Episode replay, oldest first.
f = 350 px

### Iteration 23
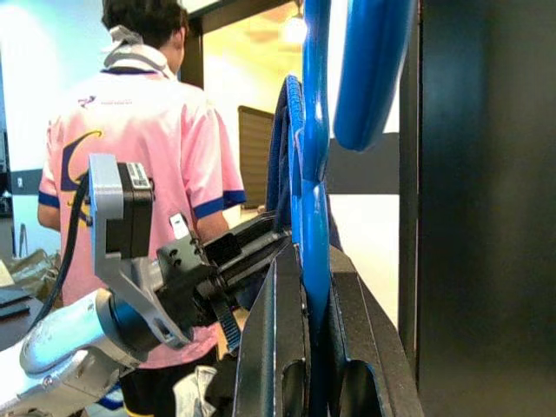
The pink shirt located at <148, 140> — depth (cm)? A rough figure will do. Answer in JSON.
{"value_cm": 86}

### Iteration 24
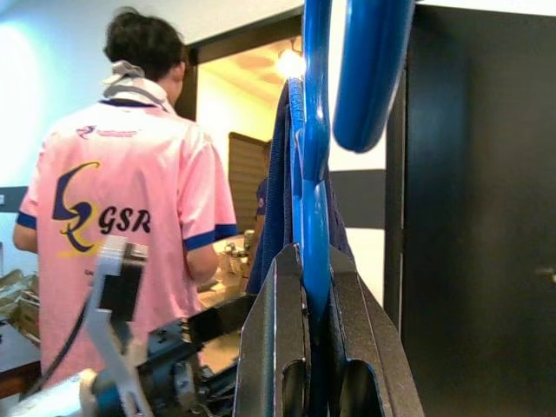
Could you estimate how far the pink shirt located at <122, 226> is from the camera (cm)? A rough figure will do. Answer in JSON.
{"value_cm": 81}
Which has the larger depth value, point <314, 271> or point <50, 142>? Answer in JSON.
{"value": "point <50, 142>"}
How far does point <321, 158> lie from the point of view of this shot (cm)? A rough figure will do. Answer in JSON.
{"value_cm": 9}

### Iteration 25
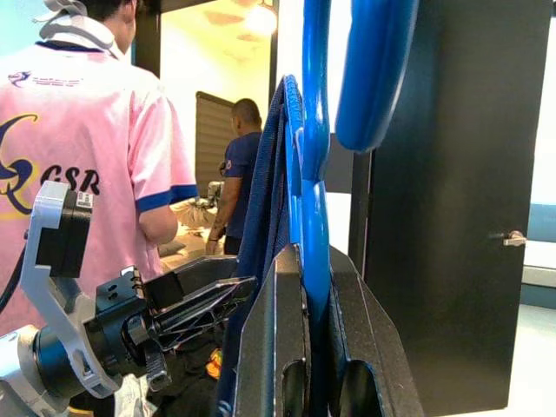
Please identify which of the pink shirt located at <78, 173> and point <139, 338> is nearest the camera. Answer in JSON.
{"value": "point <139, 338>"}

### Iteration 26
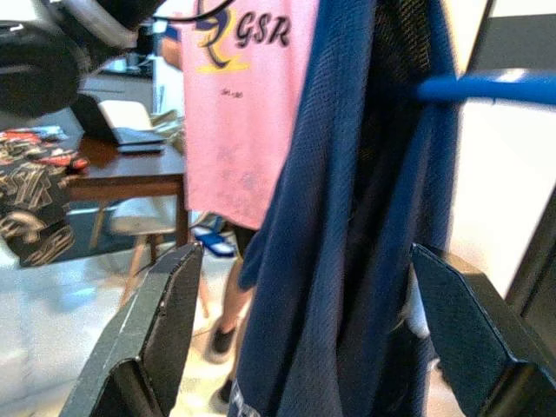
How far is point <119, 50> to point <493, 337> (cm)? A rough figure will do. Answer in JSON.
{"value_cm": 28}

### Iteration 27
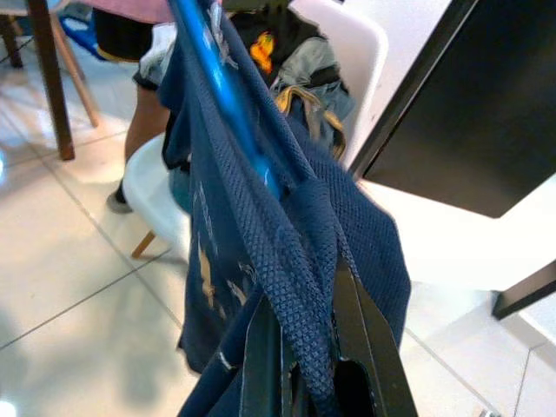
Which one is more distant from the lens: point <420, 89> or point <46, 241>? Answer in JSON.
{"value": "point <420, 89>"}
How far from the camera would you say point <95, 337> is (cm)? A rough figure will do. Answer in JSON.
{"value_cm": 80}
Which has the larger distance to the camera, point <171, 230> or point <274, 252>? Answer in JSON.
{"value": "point <171, 230>"}

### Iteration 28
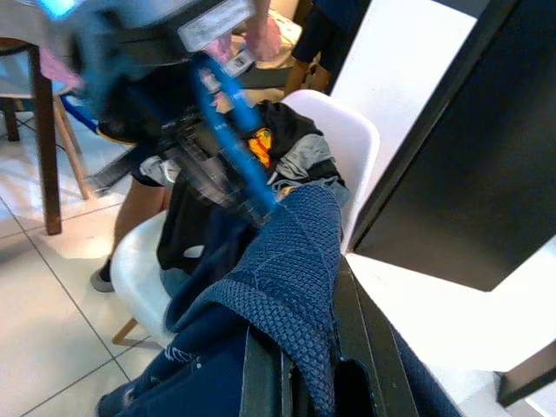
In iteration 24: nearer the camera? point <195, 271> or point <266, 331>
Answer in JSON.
{"value": "point <266, 331>"}
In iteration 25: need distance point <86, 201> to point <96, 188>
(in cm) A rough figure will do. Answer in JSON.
{"value_cm": 56}
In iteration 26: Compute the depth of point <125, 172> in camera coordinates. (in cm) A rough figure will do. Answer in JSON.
{"value_cm": 89}
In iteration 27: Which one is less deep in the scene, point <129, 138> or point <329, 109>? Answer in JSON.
{"value": "point <329, 109>"}
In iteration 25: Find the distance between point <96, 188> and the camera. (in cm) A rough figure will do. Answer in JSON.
{"value_cm": 70}
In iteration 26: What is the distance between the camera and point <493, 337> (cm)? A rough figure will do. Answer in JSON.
{"value_cm": 7}
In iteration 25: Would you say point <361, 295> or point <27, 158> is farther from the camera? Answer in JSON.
{"value": "point <27, 158>"}
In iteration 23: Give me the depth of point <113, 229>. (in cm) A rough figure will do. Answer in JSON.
{"value_cm": 17}
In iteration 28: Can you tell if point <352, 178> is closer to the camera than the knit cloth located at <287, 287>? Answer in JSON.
{"value": false}
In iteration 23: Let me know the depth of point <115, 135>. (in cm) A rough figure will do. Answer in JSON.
{"value_cm": 86}
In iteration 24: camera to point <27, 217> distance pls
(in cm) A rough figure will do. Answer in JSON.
{"value_cm": 90}
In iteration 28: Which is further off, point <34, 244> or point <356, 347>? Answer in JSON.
{"value": "point <34, 244>"}
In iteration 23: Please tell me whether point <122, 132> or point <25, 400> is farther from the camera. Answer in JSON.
{"value": "point <122, 132>"}
